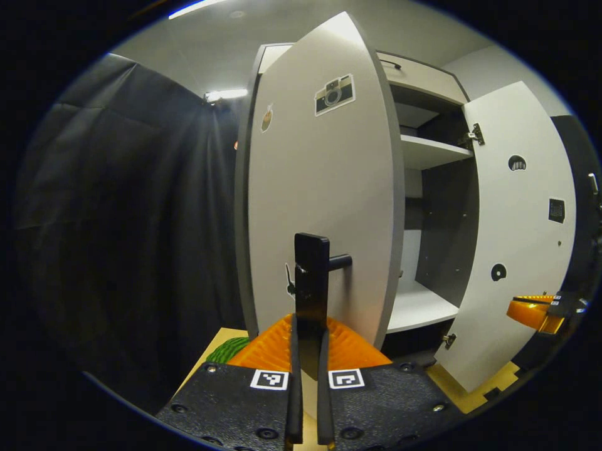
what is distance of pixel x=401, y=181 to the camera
9.4 cm

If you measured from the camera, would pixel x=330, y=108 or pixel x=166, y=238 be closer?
Pixel x=330, y=108

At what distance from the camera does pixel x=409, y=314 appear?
36.1 cm

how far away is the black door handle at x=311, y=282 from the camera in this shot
11.1 cm

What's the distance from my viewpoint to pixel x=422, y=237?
54.7 cm

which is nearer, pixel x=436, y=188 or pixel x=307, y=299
Pixel x=307, y=299

